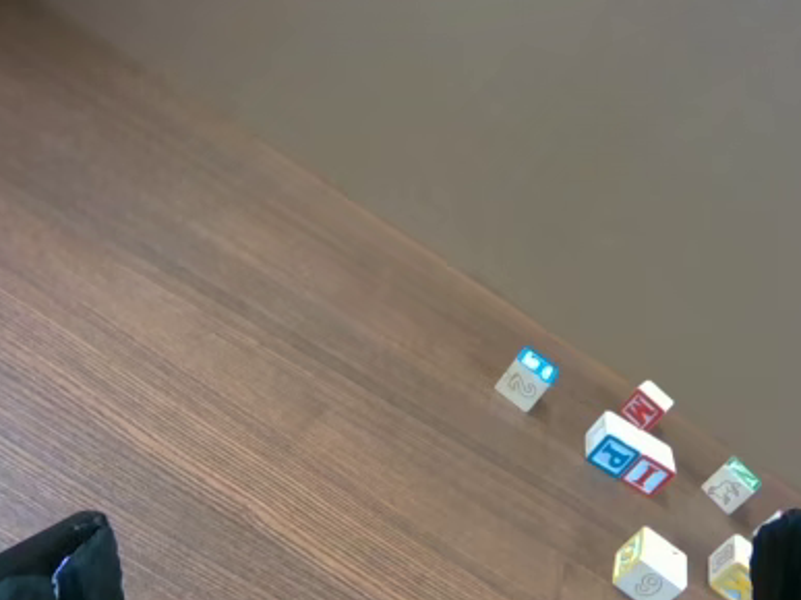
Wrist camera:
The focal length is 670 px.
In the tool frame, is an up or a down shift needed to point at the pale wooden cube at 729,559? Down
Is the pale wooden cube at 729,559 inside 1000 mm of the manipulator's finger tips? Yes
